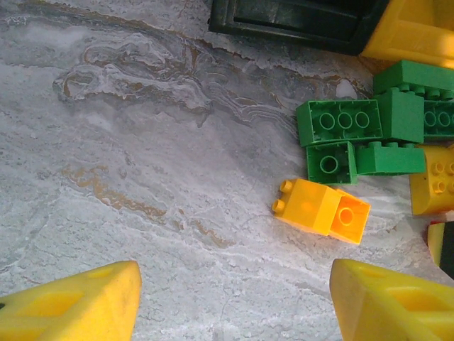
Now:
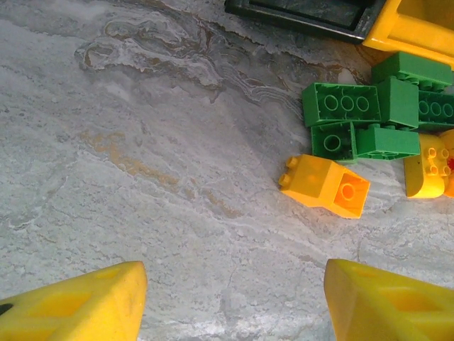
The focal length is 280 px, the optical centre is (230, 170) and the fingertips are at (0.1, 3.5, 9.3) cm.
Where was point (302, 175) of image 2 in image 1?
[296, 202]
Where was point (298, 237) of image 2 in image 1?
[294, 264]
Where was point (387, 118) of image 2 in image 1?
[389, 135]
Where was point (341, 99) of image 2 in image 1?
[338, 116]
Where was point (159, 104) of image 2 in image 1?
[143, 132]
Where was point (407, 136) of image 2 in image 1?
[411, 153]
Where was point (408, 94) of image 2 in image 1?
[412, 106]
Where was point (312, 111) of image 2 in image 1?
[307, 130]
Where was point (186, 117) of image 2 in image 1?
[172, 144]
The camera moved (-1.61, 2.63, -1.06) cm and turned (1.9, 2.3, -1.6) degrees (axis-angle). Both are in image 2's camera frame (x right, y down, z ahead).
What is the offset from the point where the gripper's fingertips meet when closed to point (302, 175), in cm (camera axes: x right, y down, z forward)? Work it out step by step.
Match in image 1: (296, 202)
Lens distortion: small
With the camera's turn undone = (296, 202) rotated by (-1.9, -2.3, 1.6) degrees = (283, 213)
Shift in y = 213 - 175 = 38 px
Pixels from centre = 213 - 170 = 43 px
Depth = (focal length * move down - pixels from centre * move ahead) / shift = (280 * 2.63 - 43 * (-1.06)) / 38 = (736.4 - (-45.58)) / 38 = 781.98 / 38 = 20.6 cm
Right of the camera = (x - centre x) * depth / focal length = (302 - 230) * 20.6 / 280 = 5.3 cm
Down from the camera = (y - centre y) * depth / focal length = (175 - 170) * 20.6 / 280 = 0.4 cm
From the fingertips = (right, down, depth) - fingertips = (5.3, 0.4, 20.6) - (0.1, 3.5, 9.3) = (5.2, -3.1, 11.3) cm
Would closing now pinch that exact spot? no
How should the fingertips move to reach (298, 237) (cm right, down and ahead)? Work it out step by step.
Match in image 1: (294, 264)
Lens distortion: small
With the camera's turn undone = (294, 264) rotated by (-1.9, -2.3, 1.6) degrees = (280, 275)
Shift in y = 275 - 237 = 38 px
Pixels from centre = 275 - 170 = 105 px
Depth = (focal length * move down - pixels from centre * move ahead) / shift = (280 * 2.63 - 105 * (-1.06)) / 38 = (736.4 - (-111.3)) / 38 = 847.7 / 38 = 22.3 cm
Right of the camera = (x - centre x) * depth / focal length = (298 - 230) * 22.3 / 280 = 5.4 cm
Down from the camera = (y - centre y) * depth / focal length = (237 - 170) * 22.3 / 280 = 5.3 cm
From the fingertips = (right, down, depth) - fingertips = (5.4, 5.3, 22.3) - (0.1, 3.5, 9.3) = (5.3, 1.8, 13.0) cm
Would closing now pinch that exact spot? no
